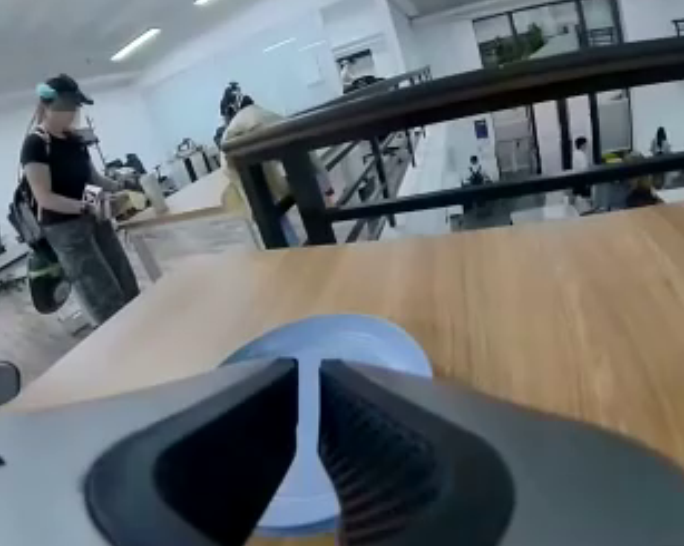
- Need the closer of point (350, 121) and the plate @ (362, 342) to the camera.
- The plate @ (362, 342)
- how far is the plate @ (362, 342) from point (206, 308) in real life
- ~33.8 cm
- Report the depth value at point (304, 290).
- ~57.0 cm
- So how far away from us is point (281, 67) in this picture?
- ~446.3 cm
